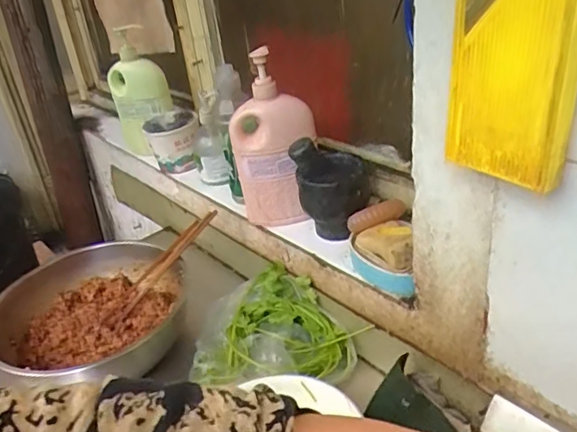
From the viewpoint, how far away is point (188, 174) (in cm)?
107.8

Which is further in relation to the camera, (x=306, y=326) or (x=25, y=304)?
(x=25, y=304)

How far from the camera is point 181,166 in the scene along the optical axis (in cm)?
107.2

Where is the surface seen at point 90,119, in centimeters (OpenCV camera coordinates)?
(-58.5, -28.5, 161.4)

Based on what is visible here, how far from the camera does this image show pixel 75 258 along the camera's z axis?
3.167ft

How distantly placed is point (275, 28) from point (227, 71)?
0.324 ft

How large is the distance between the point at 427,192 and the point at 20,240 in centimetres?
108.5

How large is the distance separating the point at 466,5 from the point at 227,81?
48.8 centimetres

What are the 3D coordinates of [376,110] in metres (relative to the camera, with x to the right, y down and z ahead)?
(0.138, -0.164, 0.852)

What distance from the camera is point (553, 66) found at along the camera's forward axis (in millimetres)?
398

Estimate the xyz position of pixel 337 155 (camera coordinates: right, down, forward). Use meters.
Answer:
(0.076, -0.094, 0.845)

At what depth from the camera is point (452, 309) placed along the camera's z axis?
24.56 inches

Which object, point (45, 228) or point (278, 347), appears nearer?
point (278, 347)

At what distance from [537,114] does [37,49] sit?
1.03m

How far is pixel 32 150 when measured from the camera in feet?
7.49

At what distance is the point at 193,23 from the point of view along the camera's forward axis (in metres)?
1.24

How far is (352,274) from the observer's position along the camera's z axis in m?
0.75

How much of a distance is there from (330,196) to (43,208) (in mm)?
2179

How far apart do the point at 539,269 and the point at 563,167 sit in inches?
4.33

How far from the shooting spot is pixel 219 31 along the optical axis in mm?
1128

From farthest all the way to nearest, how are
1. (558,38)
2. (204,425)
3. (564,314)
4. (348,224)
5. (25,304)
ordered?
(25,304) > (348,224) > (564,314) > (558,38) > (204,425)

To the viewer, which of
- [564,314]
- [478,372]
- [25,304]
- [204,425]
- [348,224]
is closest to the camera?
[204,425]
